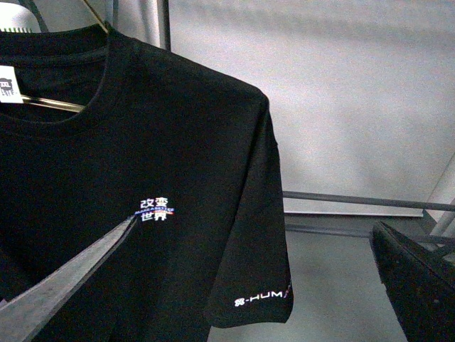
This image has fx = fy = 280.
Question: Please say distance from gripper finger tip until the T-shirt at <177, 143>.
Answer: Approx. 21.2 centimeters.

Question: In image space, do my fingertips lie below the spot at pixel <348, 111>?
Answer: Yes.

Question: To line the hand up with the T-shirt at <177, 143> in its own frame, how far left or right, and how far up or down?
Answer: 6.2 centimeters left / 5.3 centimeters down.

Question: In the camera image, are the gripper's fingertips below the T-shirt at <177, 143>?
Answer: Yes.

